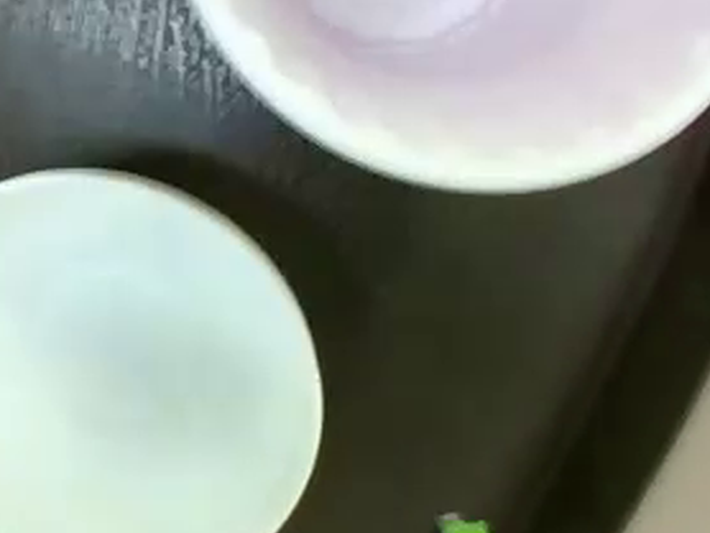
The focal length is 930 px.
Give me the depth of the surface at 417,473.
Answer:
approx. 28.5 centimeters
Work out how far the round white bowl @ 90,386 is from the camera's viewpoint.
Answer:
approx. 21.1 centimeters
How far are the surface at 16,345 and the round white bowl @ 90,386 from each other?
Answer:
approx. 2.0 centimeters
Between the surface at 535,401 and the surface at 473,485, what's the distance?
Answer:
approx. 3.4 centimeters
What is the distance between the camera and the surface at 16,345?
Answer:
approx. 20.6 centimeters
